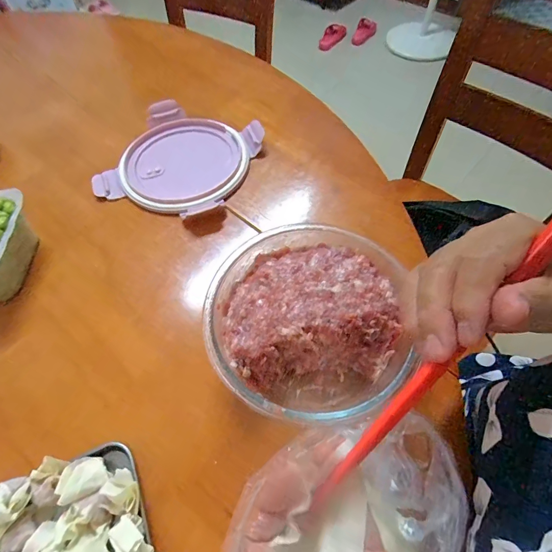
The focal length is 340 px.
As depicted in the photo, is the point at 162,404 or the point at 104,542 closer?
the point at 104,542

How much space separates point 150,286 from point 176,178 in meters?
0.166

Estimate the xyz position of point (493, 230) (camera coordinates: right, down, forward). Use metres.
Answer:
(0.123, -0.026, 0.195)

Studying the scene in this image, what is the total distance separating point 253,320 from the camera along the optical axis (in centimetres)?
27.7

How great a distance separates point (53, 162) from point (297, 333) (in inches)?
15.97

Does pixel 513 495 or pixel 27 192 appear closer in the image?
pixel 513 495

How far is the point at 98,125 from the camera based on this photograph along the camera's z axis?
488 millimetres

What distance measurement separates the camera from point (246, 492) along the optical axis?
0.245m

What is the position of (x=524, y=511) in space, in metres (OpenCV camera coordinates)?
(0.147, 0.140, 0.205)

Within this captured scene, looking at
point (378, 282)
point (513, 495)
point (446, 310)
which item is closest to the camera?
point (446, 310)

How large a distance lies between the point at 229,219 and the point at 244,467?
26.0cm

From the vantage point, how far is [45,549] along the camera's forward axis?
0.235 m

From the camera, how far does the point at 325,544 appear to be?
0.596 feet

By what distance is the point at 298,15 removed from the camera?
86.2 centimetres

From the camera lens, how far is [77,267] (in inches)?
14.47

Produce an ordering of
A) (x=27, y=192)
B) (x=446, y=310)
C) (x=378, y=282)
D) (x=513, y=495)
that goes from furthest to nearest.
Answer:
(x=27, y=192) > (x=378, y=282) > (x=513, y=495) > (x=446, y=310)

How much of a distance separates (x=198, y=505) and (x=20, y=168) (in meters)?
0.448

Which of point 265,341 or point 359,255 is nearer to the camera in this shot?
point 265,341

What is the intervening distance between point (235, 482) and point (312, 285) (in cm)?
16.6

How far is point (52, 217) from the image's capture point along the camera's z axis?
398mm

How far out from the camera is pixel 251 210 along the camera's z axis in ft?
1.337

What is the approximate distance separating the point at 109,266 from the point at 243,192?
0.172m

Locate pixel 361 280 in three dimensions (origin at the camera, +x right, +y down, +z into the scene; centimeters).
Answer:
(7.2, 0.4, 29.0)
